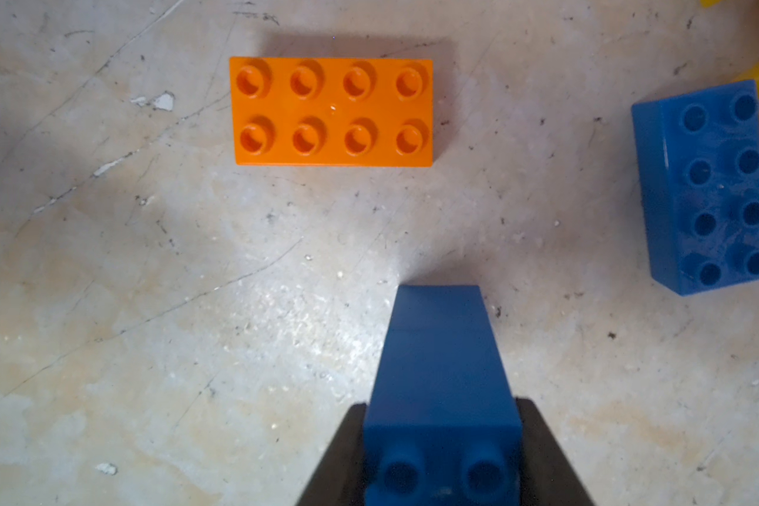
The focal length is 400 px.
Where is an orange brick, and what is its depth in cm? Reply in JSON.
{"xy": [318, 111], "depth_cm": 12.6}
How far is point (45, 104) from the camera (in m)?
0.142
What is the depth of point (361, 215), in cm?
15.0
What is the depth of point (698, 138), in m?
0.129
